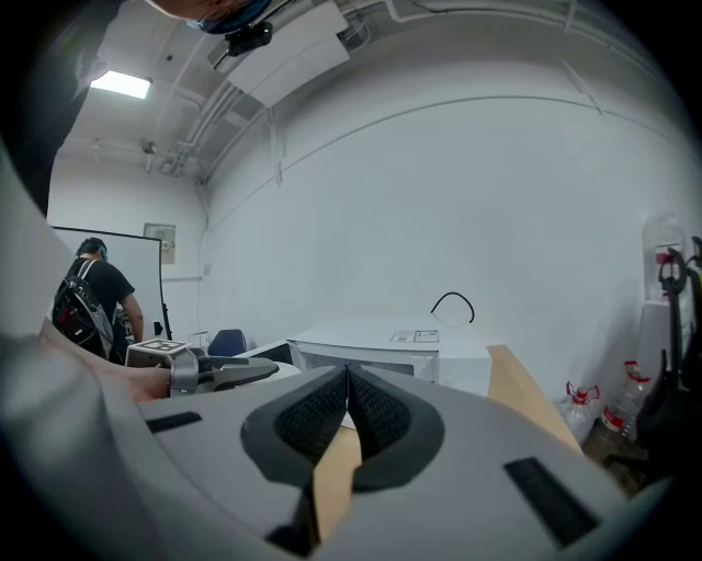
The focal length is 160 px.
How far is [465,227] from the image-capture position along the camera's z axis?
629mm

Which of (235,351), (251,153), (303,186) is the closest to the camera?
(303,186)

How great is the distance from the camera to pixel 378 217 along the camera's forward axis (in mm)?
803

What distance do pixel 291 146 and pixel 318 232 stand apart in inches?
33.77

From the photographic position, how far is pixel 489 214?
575 millimetres

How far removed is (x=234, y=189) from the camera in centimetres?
146.1

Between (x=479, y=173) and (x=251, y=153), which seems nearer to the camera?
(x=479, y=173)

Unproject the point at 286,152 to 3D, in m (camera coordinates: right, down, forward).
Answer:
(-0.520, -1.039, 1.098)

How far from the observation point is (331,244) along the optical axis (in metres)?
0.929

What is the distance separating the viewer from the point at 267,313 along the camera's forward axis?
121.7 centimetres

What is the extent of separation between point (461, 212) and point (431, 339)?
64.6 centimetres

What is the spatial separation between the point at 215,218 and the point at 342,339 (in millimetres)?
2341

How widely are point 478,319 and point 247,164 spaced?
7.469 ft

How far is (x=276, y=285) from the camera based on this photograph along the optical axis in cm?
114.6

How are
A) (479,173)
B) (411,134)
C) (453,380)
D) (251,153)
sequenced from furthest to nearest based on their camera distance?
(251,153) → (411,134) → (479,173) → (453,380)

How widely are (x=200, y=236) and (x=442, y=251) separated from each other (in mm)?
2745

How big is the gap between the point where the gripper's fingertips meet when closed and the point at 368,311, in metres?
0.756

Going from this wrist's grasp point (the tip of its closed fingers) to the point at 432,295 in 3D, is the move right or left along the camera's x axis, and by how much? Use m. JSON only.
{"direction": "right", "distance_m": 0.380}

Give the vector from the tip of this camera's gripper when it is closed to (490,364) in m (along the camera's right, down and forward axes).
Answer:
(0.200, 0.063, 0.067)

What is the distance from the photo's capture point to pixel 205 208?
1.791 meters

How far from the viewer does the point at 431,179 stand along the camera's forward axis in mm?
678

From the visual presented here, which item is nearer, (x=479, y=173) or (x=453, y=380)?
(x=453, y=380)

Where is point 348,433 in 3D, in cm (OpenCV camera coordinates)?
(-0.6, 36.7, 31.2)

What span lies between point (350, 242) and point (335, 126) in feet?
2.867

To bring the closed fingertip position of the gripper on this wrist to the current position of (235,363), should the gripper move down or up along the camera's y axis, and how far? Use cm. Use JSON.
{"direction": "down", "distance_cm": 4.2}

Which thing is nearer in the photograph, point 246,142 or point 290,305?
point 290,305

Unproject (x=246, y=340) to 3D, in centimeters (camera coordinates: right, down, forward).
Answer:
(-101.7, 58.3, 140.1)
